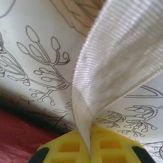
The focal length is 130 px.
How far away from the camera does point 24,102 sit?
0.323ft

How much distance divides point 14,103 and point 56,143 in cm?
5.9

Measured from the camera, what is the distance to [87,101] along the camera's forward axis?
6.1cm

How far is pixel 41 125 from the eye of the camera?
0.423 ft

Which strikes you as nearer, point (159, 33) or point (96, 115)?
point (159, 33)

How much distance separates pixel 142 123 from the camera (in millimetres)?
66

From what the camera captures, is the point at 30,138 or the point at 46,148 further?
the point at 30,138

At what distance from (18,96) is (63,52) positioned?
0.207 ft

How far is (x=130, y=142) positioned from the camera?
0.06 m

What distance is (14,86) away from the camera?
0.272 ft

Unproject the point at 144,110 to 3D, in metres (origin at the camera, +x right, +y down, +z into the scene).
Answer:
(0.028, 0.013, 0.058)

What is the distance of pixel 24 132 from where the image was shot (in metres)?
0.09

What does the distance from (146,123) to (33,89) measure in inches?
2.51

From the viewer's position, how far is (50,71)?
5.8 centimetres

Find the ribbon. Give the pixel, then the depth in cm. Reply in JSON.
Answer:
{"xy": [115, 61], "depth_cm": 4.3}

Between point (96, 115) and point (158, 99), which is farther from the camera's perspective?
point (96, 115)

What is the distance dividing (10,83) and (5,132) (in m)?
0.03

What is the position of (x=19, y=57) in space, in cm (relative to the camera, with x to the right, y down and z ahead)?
(-2.7, -1.0, 5.8)
